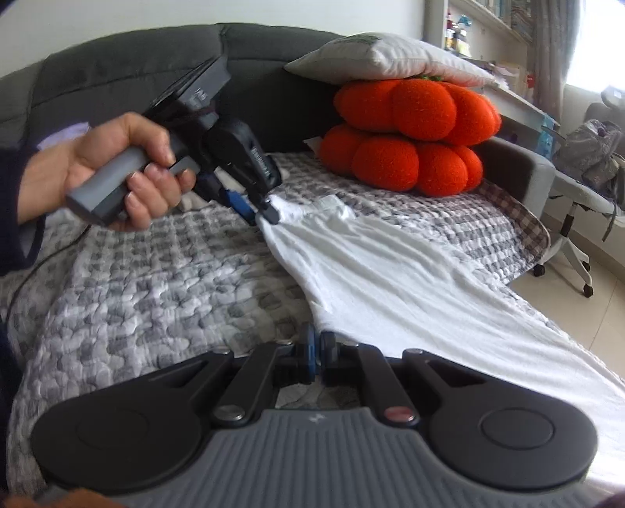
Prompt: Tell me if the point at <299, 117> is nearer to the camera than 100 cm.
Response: Yes

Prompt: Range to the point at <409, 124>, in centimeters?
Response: 46.1 cm

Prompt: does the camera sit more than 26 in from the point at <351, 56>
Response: No

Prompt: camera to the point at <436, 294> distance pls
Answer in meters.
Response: 0.239 m

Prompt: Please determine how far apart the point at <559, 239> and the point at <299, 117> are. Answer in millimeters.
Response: 1322 mm

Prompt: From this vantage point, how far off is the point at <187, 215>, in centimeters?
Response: 40.4 cm

